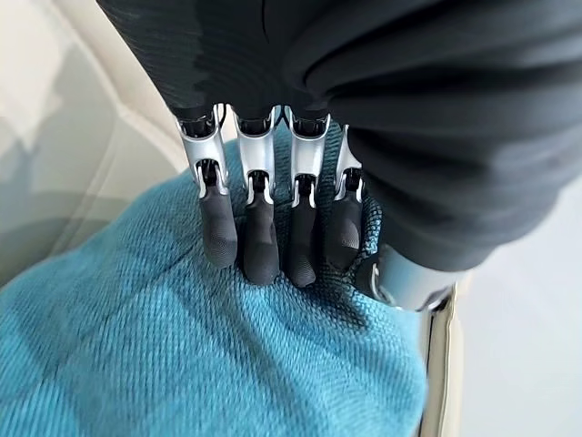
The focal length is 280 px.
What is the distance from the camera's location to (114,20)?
0.062 meters

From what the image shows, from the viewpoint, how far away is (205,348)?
9.2cm

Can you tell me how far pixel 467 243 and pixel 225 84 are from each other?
2.82 inches

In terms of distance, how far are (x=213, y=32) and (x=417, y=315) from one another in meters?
0.111

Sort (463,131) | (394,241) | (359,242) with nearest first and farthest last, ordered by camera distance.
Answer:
(463,131), (394,241), (359,242)

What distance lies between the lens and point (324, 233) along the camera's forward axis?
119 mm

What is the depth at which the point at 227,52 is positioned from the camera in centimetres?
6.6

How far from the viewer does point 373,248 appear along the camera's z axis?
0.334ft

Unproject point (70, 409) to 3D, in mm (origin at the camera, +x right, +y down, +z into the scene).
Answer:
(-64, 49, 80)

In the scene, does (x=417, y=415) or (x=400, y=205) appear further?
(x=417, y=415)

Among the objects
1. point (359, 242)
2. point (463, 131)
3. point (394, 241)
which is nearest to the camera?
point (463, 131)

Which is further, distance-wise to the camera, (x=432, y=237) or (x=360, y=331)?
(x=360, y=331)

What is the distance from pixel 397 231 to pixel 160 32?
0.072 meters

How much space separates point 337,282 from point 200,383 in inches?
2.20

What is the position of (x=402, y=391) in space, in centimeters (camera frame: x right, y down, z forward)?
(3.5, 5.3, 9.6)

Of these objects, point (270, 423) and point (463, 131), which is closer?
point (463, 131)

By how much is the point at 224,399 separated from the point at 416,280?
0.065 m

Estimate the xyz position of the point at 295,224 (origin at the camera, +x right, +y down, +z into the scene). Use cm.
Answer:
(-0.1, -0.4, 11.7)

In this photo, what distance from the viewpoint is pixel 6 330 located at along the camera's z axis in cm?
9.5

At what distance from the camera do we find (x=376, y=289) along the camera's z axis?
0.299 feet

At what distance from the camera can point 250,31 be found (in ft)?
0.199

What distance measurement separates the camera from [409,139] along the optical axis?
0.058 metres

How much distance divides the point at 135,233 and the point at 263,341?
7.1 centimetres
